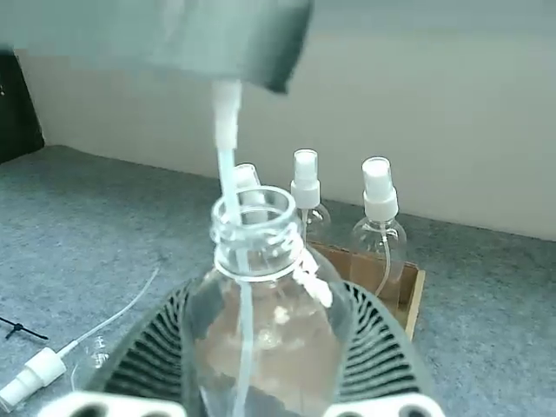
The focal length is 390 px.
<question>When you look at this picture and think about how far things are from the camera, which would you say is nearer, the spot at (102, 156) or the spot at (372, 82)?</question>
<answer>the spot at (372, 82)</answer>
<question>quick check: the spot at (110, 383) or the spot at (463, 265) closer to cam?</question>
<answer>the spot at (110, 383)</answer>
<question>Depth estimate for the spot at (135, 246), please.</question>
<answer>43.3 cm</answer>
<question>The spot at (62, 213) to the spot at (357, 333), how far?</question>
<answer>50.7 cm</answer>
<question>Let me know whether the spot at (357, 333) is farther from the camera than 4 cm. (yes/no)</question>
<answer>yes</answer>
